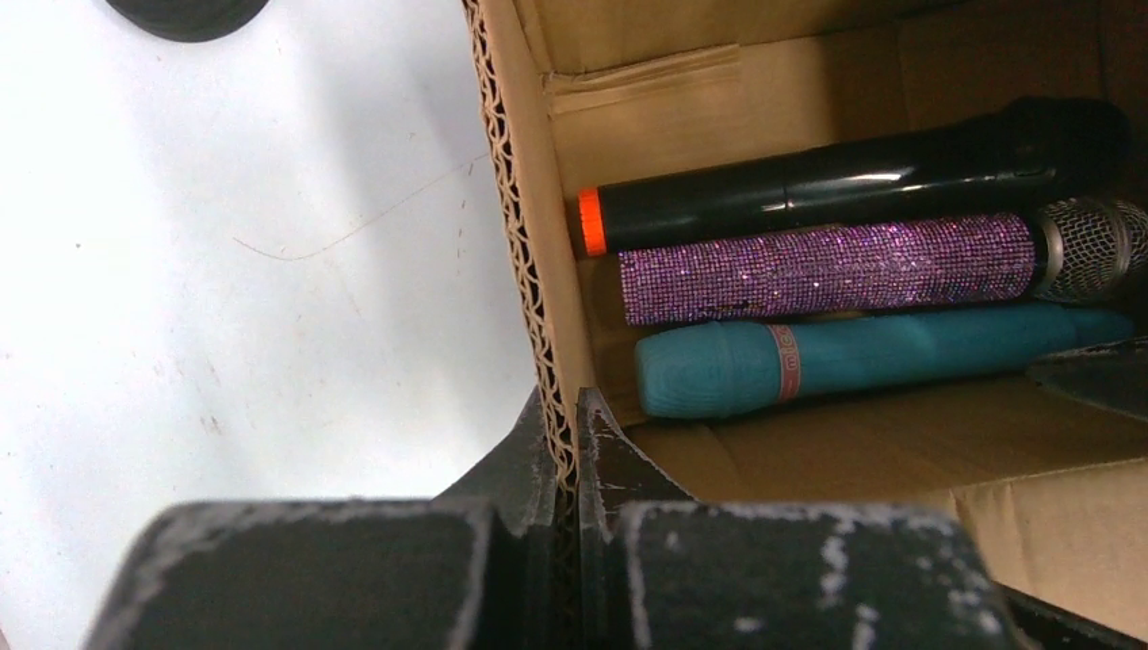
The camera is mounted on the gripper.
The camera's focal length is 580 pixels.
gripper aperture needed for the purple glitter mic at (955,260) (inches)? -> 1.4 in
